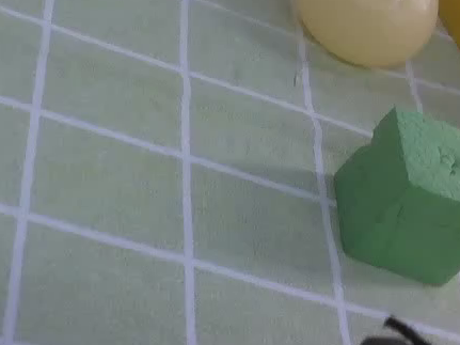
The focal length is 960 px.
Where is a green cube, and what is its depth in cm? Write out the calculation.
Position in the image: (423, 204)
Edges: (395, 272), (451, 126)
Size in pixels = √((451 − 395)² + (272 − 126)²) = 156 px
Physical size ≈ 4.7 cm
Depth = focal length × physical size ÷ size in pixels = 960 × 4.7 ÷ 156 = 28.9 cm
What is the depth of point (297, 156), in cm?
30.8
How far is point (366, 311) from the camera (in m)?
0.275
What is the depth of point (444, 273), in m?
0.289
